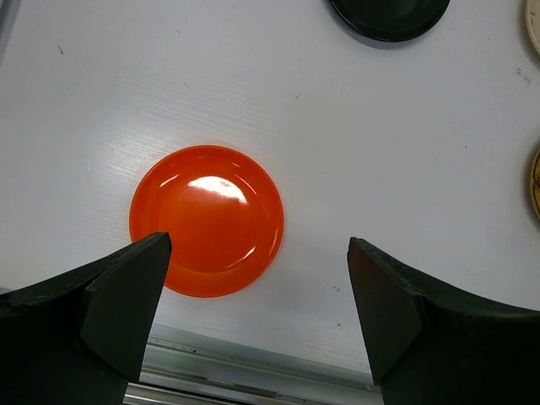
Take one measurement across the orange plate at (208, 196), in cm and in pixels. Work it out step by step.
Actual size ≈ 15.0 cm
Edge pixels: (164, 159), (254, 280)
Size in pixels = √((254 − 164)² + (280 − 159)²) = 151 px
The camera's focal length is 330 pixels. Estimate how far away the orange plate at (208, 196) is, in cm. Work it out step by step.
Depth = focal length × actual size / size in pixels = 330 × 15.0 / 151 = 32.8 cm
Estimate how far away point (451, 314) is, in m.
0.06
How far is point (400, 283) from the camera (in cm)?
9.0
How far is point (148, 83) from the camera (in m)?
0.34
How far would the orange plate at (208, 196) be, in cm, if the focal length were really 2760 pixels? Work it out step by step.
Depth = focal length × actual size / size in pixels = 2760 × 15.0 / 151 = 274.2 cm
